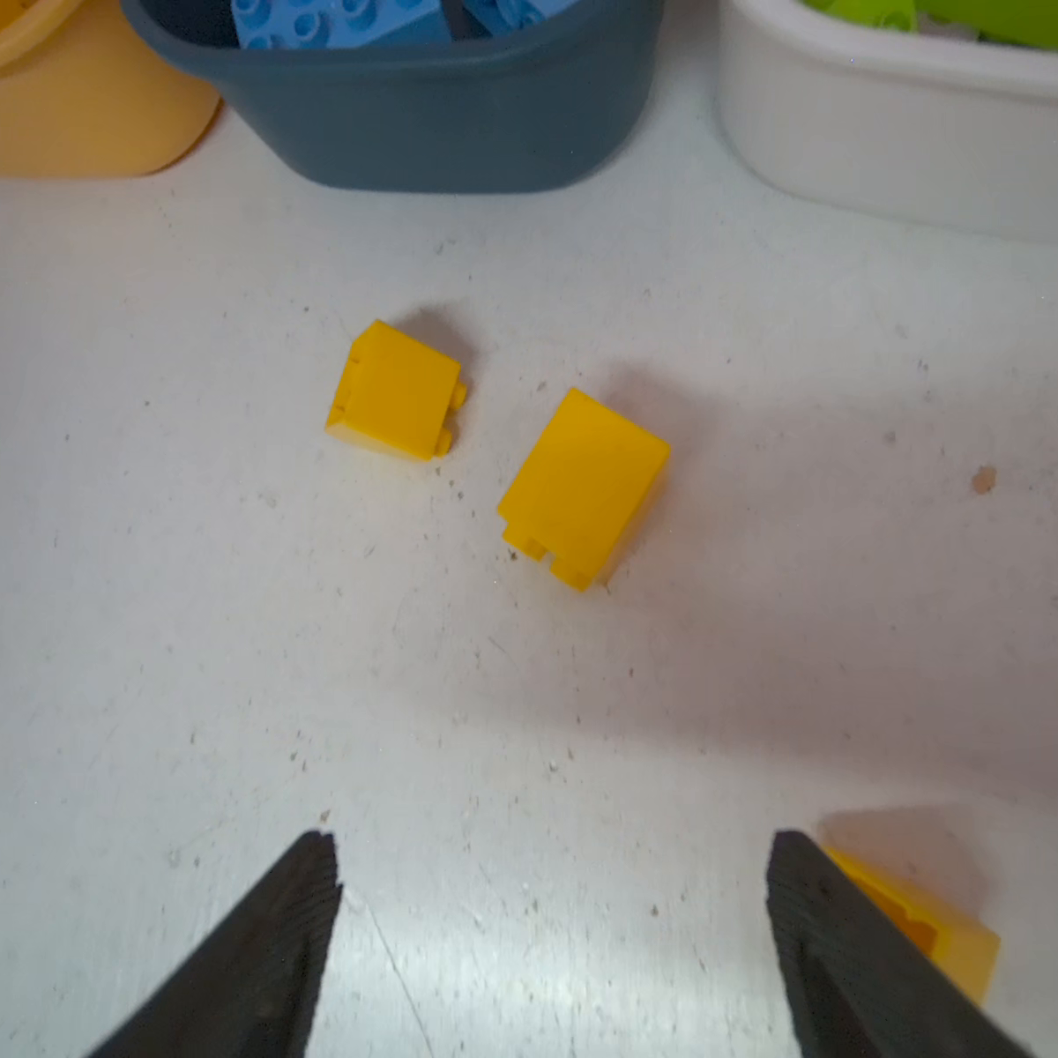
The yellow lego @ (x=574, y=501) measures 32 millimeters across.
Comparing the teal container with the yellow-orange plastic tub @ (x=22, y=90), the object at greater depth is the yellow-orange plastic tub.
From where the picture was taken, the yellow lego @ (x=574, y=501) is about 156 millimeters away.
